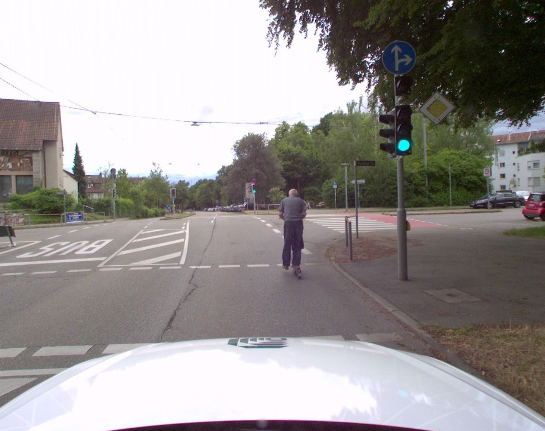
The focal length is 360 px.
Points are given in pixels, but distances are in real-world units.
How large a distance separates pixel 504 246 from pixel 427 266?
11.6ft

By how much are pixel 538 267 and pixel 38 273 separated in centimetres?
1042

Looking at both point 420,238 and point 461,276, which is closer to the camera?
point 461,276

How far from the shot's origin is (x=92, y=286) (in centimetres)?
665

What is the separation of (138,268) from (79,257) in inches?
126

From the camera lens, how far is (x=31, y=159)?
36.1 meters

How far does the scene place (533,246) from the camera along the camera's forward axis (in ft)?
31.7

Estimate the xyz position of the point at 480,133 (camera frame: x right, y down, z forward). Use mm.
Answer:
(23005, -9060, 41463)

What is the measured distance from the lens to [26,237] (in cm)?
1709

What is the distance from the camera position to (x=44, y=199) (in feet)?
96.0

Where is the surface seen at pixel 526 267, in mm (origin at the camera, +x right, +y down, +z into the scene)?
(4793, 954, 7229)

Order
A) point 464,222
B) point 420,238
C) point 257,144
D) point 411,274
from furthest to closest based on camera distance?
point 257,144 > point 464,222 > point 420,238 > point 411,274

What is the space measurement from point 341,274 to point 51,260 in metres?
8.06

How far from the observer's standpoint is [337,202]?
41145mm

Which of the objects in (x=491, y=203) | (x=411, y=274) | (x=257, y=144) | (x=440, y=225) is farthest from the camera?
(x=257, y=144)

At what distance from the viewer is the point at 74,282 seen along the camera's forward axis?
22.7 feet

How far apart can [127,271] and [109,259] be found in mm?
2014

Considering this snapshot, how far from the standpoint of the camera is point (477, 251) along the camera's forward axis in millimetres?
9441

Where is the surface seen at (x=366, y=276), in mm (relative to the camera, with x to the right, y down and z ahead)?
(1788, 1147, 7216)

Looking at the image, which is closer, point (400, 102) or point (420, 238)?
point (400, 102)

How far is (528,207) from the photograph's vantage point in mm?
20955

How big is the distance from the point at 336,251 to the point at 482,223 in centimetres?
1152

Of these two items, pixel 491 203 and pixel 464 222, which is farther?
pixel 491 203
